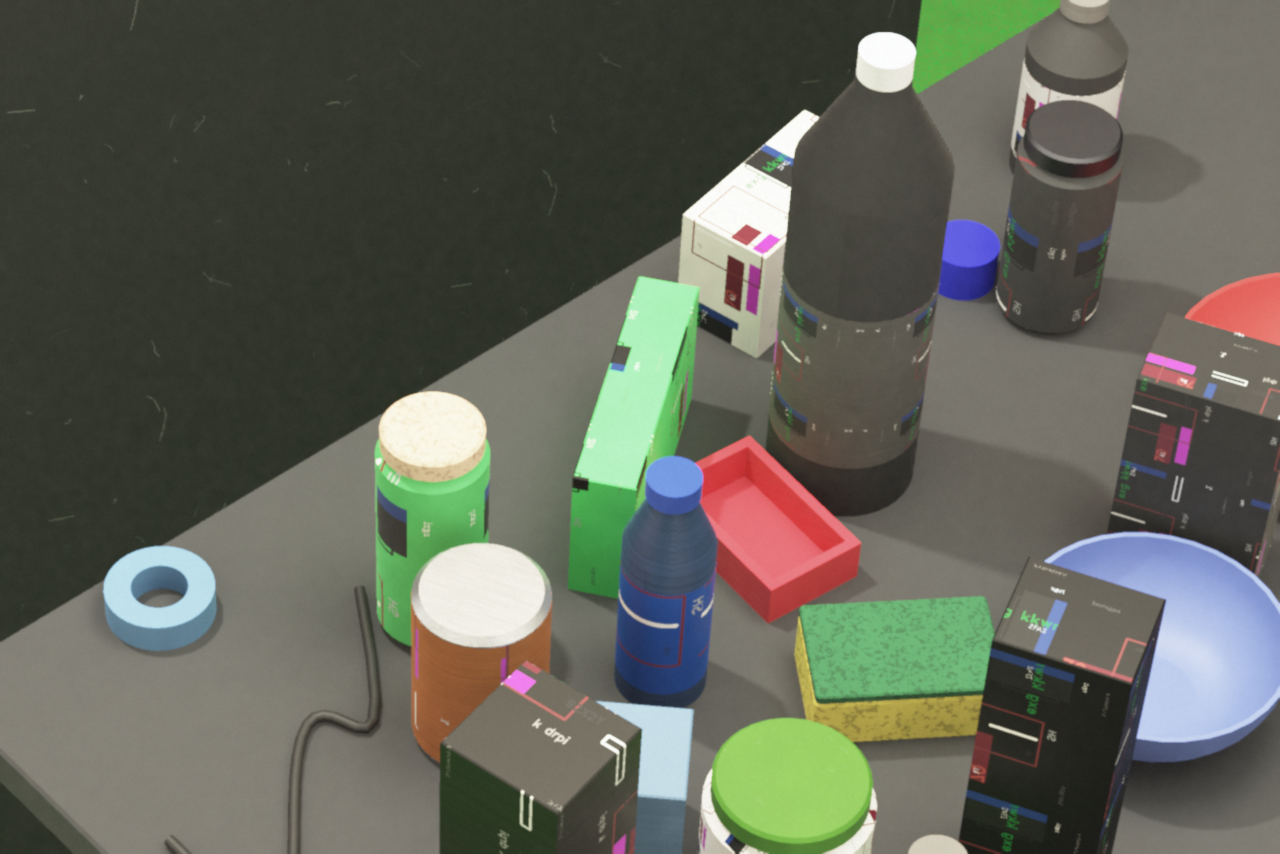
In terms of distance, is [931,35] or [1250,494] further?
[931,35]

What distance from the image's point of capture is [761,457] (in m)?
2.11

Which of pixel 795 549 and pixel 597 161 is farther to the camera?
pixel 597 161

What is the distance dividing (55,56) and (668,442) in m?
0.47

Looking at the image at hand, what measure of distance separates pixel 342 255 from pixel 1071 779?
36.37 inches

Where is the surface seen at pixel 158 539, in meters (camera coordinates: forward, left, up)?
(2.609, 0.345, -0.081)

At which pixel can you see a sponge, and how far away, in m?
(895,666), 1.980 m

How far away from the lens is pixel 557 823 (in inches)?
67.18

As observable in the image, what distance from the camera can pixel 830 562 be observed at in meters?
2.05

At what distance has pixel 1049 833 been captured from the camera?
1843 millimetres

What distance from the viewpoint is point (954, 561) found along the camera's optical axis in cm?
209.3

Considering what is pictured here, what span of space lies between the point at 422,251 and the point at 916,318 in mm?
699

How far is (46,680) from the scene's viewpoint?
2.00 meters

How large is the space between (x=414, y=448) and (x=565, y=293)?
88.6cm

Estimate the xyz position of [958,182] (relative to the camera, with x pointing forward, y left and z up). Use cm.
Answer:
(232.8, -20.3, 15.6)

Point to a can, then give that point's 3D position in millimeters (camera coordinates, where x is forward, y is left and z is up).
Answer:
(472,632), at (1891, 87, -107)

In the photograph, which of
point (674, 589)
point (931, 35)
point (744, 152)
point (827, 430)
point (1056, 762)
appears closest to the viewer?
point (1056, 762)

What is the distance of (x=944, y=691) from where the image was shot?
6.462 feet

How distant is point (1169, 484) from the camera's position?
6.653 ft
